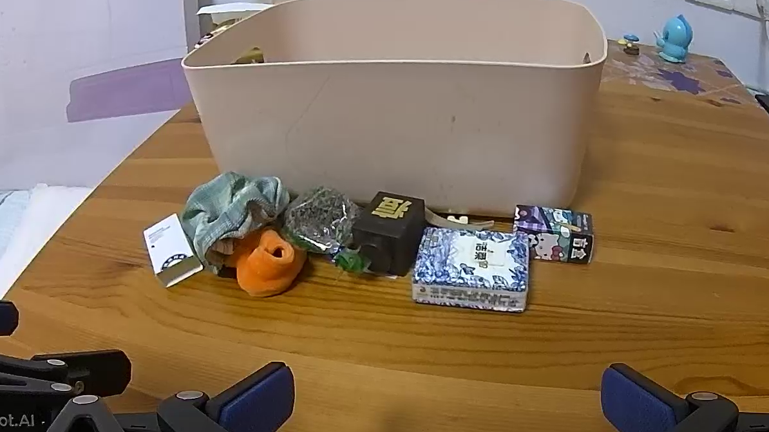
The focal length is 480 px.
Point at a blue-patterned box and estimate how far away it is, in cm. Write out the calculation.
Location: (480, 270)
Edge pixels: (415, 265), (528, 273)
Span in pixels = sqrt((528 - 415)^2 + (273 - 265)^2) = 113 px
Actual span ≈ 6.3 cm
Distance = focal length * actual span / span in pixels = 480 * 6.3 / 113 = 26.8 cm
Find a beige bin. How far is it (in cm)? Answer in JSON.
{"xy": [451, 99], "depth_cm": 25.8}
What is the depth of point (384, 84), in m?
0.255
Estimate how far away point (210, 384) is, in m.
0.232
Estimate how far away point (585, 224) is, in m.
0.292
